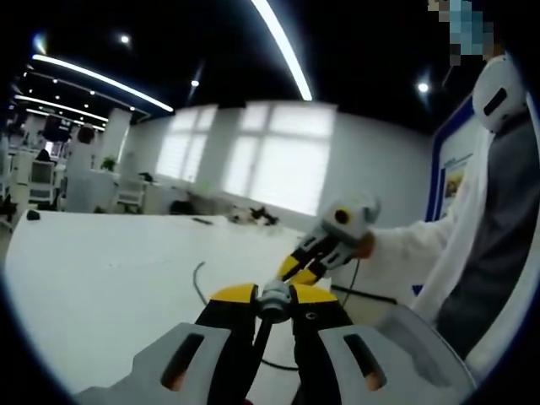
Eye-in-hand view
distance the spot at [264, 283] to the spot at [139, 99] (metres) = 4.9
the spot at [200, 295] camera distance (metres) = 0.4
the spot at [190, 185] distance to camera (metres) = 3.0
